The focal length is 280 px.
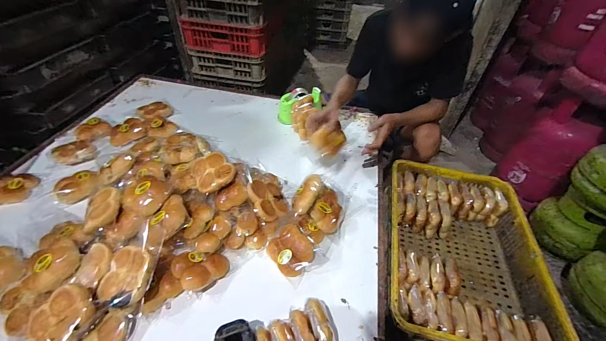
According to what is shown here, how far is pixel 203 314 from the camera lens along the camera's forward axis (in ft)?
2.102

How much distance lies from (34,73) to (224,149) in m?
0.667

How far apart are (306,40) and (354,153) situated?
1.686 m

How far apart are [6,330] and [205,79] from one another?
4.094 feet

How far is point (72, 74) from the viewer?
3.469 ft

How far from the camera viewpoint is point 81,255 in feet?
2.048

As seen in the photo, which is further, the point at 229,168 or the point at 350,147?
the point at 350,147

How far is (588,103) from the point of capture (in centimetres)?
96.3

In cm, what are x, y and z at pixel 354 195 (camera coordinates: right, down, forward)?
(16.6, 8.3, 90.0)

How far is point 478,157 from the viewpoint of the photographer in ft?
5.187

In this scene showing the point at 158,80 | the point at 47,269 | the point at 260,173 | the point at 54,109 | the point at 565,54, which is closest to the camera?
the point at 47,269

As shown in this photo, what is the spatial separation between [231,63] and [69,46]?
642mm

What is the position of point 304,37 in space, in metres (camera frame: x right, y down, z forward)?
(0.014, -1.101, 2.300)

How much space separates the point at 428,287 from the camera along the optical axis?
2.439 feet

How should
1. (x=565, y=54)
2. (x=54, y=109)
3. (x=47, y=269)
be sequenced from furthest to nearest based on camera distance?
(x=565, y=54)
(x=54, y=109)
(x=47, y=269)

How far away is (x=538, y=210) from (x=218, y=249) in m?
1.258

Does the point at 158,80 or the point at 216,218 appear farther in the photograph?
the point at 158,80

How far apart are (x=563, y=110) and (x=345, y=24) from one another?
1821 mm

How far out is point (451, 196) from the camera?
98.1 cm

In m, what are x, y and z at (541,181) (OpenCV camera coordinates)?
(1.011, 0.048, 1.174)

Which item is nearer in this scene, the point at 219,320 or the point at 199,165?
the point at 219,320

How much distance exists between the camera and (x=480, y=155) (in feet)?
5.187

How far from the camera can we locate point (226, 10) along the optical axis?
1264 mm
